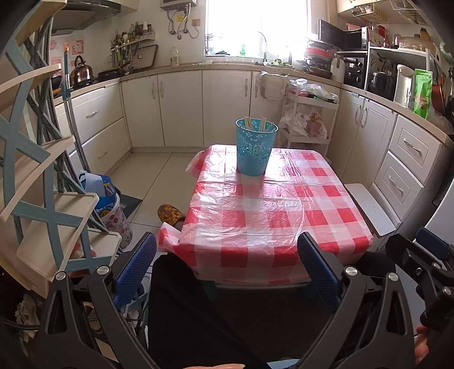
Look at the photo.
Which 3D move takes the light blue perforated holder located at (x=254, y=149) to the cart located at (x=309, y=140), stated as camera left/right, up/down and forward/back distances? right 50.7cm; up 20.9cm; forward 60.6cm
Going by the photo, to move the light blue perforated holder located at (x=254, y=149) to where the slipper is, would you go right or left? left
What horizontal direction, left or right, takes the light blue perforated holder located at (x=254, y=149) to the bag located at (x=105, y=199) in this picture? left
